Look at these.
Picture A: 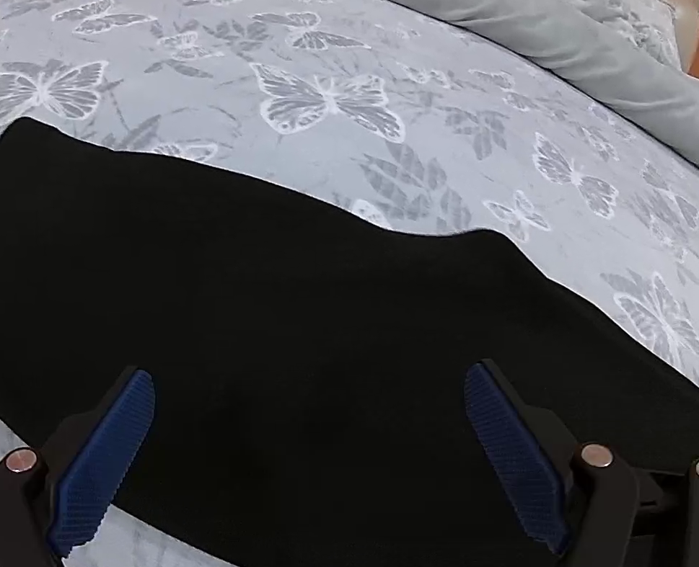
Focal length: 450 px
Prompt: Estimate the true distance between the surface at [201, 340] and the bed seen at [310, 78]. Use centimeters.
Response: ~32.3 centimeters

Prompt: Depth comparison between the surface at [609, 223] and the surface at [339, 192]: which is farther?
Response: It's the surface at [609, 223].

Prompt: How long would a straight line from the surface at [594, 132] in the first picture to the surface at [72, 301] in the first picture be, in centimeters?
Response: 69.9 centimeters

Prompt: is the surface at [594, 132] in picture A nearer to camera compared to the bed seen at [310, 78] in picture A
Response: nope

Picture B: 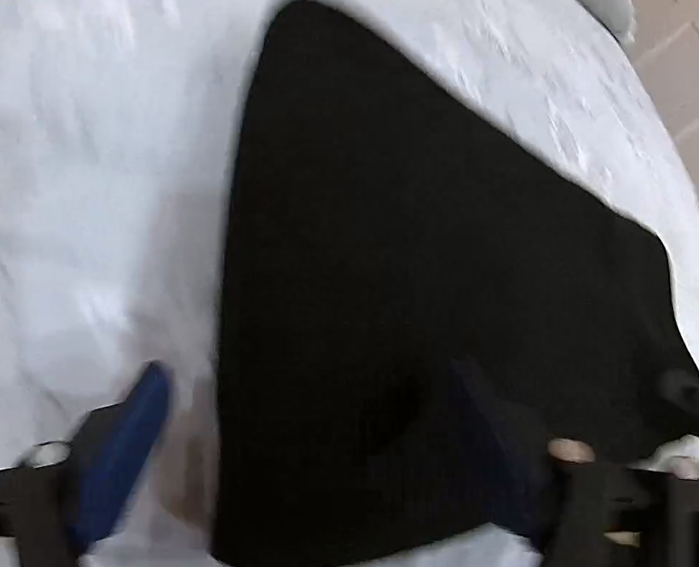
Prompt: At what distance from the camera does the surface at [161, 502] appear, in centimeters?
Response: The camera is 12.3 centimeters from the surface at [161, 502].

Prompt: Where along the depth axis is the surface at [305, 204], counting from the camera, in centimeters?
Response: Depth: 15.2 centimeters.

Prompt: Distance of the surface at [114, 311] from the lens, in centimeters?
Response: It's roughly 13.6 centimeters from the lens.

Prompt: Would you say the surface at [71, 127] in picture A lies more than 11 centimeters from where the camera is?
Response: yep

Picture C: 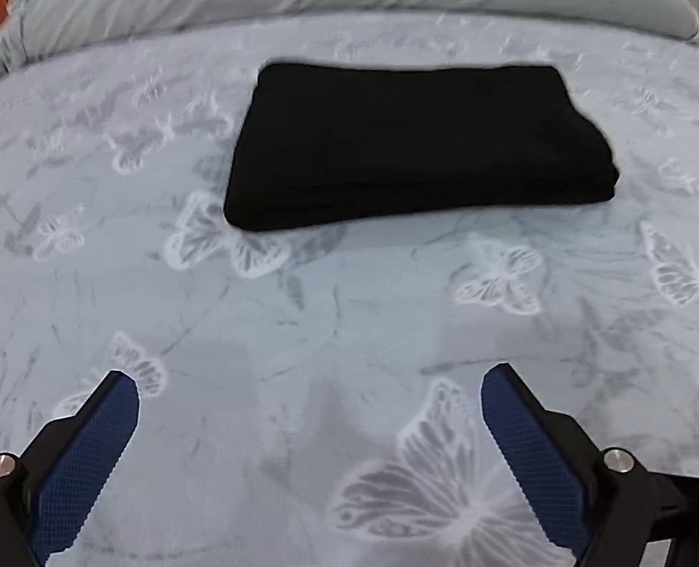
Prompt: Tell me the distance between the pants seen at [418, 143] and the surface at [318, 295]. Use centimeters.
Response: ~14.0 centimeters

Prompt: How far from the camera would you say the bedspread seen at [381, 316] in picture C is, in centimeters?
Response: 26.8 centimeters.

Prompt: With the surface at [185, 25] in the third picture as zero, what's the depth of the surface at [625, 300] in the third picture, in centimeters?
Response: I'd say -50.5 centimeters.

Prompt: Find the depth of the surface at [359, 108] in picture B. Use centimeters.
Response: I'd say 17.7 centimeters.

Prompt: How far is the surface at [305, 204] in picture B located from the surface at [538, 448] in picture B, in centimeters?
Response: It's about 11.0 centimeters.

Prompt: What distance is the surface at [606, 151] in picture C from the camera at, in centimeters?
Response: Approximately 30.5 centimeters.

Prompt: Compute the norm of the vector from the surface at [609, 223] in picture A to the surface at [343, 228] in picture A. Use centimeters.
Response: 32.7 centimeters or so.

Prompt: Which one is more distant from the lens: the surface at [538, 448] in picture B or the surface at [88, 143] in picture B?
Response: The surface at [88, 143] in picture B.

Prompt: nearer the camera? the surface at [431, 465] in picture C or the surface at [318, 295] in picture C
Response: the surface at [431, 465] in picture C

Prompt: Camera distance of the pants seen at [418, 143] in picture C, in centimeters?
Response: Close to 32.0 centimeters.

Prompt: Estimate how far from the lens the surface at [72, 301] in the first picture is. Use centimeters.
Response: 19.0 centimeters or so.

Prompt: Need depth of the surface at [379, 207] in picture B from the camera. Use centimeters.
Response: About 16.7 centimeters from the camera.

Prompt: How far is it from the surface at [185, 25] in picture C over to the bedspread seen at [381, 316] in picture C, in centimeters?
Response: Roughly 82.8 centimeters in a straight line.

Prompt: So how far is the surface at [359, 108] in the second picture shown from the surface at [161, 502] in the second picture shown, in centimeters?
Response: Close to 16.9 centimeters.

